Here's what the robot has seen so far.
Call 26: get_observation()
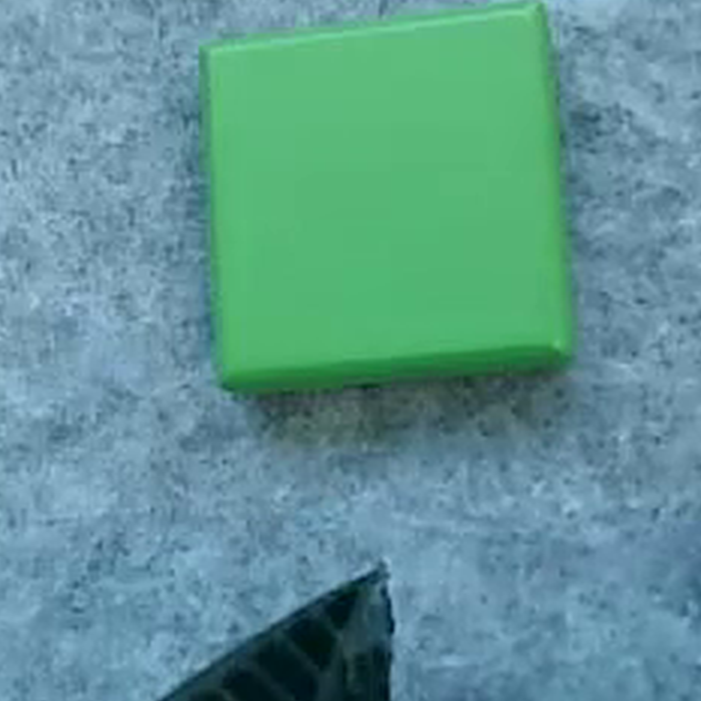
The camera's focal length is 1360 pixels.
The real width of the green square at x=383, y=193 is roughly 3.4 cm.
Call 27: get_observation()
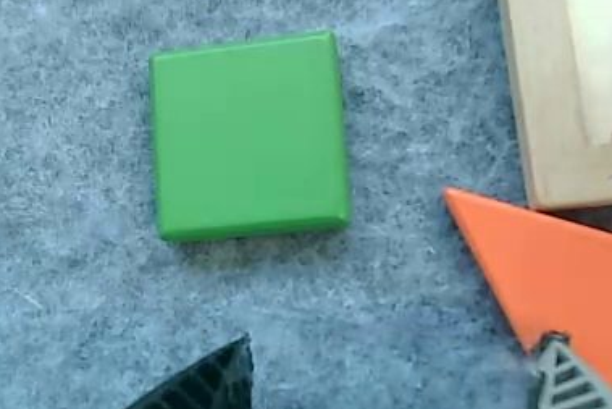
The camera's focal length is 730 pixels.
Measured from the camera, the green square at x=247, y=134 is 12.9 cm away.
